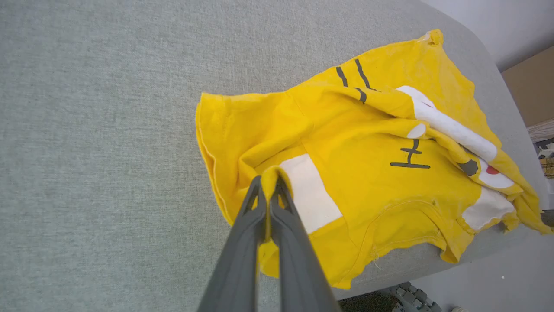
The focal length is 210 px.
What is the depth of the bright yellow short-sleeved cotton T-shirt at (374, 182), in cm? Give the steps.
True size: about 19.6 cm
Edges: (342, 64), (393, 249)
Size in the image = sqrt((393 - 342)^2 + (249 - 64)^2) = 192 px
Depth = focal length * true size / size in the image = 210 * 19.6 / 192 = 21.4 cm
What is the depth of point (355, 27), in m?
0.257
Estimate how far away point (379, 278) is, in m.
0.215
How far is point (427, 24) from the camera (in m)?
0.355
